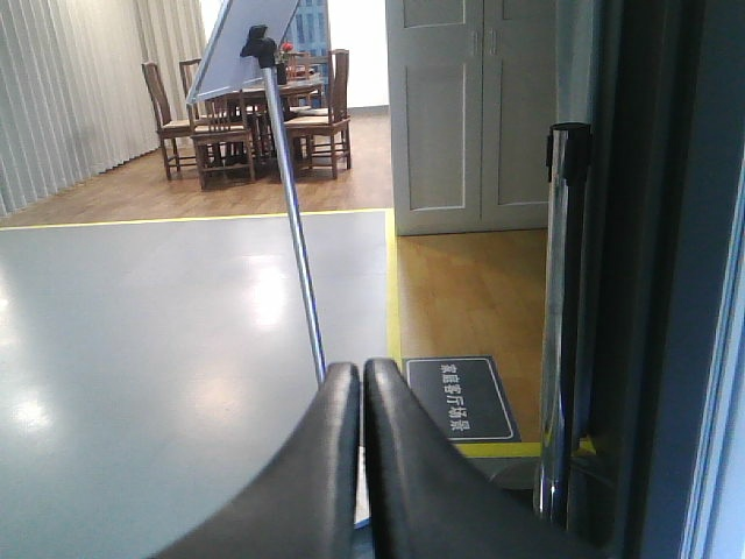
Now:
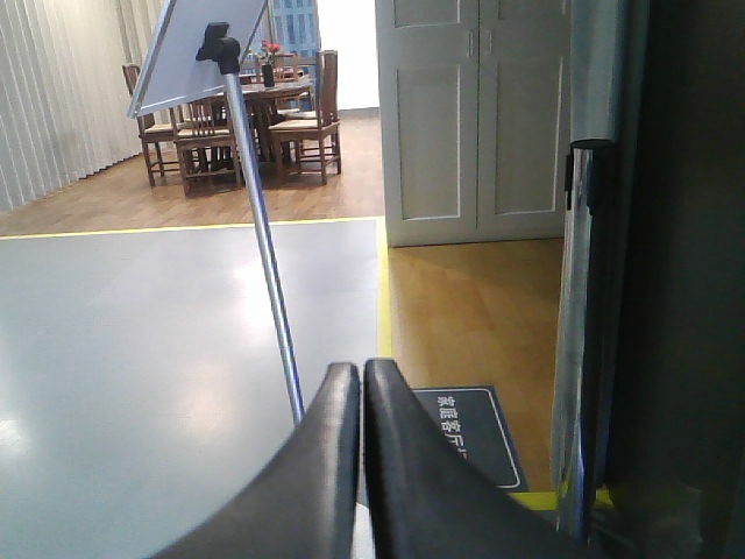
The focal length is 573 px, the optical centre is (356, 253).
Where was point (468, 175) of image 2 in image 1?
[472, 168]
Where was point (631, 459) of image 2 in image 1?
[608, 406]
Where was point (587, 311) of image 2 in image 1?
[565, 268]
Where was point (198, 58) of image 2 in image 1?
[242, 55]
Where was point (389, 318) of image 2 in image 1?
[397, 298]
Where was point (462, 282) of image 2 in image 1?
[466, 267]
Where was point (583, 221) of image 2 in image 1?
[561, 191]
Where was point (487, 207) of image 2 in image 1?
[490, 199]
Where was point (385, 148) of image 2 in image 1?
[394, 142]
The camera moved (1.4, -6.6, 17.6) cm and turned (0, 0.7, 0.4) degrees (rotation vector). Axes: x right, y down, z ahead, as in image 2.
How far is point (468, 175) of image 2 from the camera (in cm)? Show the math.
Match in image 1: (472, 168)
Lens distortion: small
Corrected for the turn = (472, 168) rotated by (0, -0.7, -0.4) degrees = (464, 167)
Disparity in y = 167 - 175 = -8 px, too small to triangulate
Depth ≈ 293.7 cm
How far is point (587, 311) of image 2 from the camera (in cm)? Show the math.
Match in image 1: (565, 268)
Lens distortion: small
Corrected for the turn = (565, 268) rotated by (0, -0.7, -0.4) degrees = (557, 267)
Disparity in y = 267 - 311 = -44 px
Pixels from centre = 267 - 253 = 14 px
Depth = (focal length · move down - pixels from centre · move ahead) / disparity = (573 · (-6.6) - 14 · 17.6) / (-44) = (-3781.8 - 246.4) / (-44) = -4028.2 / (-44) = 91.5 cm
